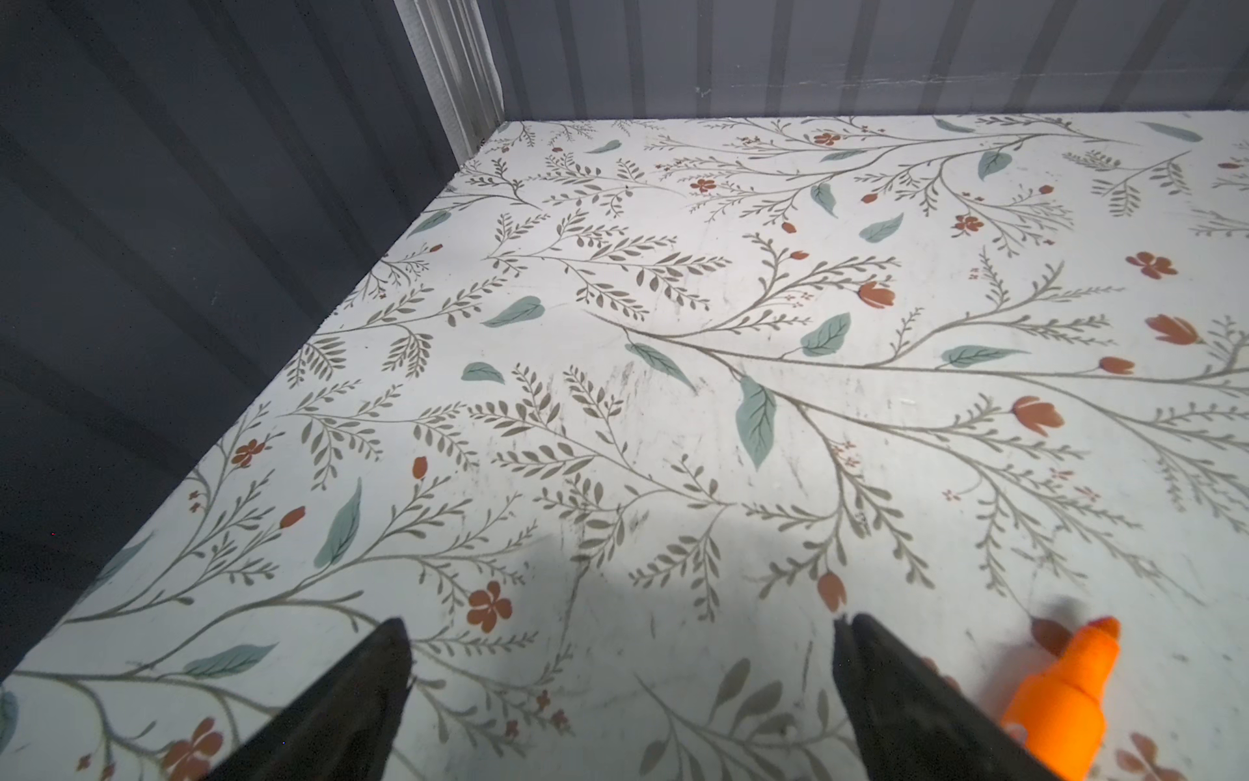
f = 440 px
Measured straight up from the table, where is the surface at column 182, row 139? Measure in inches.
Relative to the table, the height of the surface at column 182, row 139 is 3.0 in.
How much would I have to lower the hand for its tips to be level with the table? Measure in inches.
To bring its tips level with the table, the hand must descend 1.6 in.
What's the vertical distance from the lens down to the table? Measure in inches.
The lens's height over the table is 5.7 in.
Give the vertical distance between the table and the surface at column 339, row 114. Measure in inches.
The surface at column 339, row 114 is 1.9 in above the table.
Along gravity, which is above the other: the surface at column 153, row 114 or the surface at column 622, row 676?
Of the surface at column 153, row 114 and the surface at column 622, row 676, the surface at column 153, row 114 is higher.
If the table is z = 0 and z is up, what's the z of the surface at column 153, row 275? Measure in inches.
The surface at column 153, row 275 is 1.6 in above the table.
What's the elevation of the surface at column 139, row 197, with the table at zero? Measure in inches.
Relative to the table, the height of the surface at column 139, row 197 is 2.6 in.
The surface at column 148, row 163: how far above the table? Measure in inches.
Relative to the table, the height of the surface at column 148, row 163 is 3.0 in.
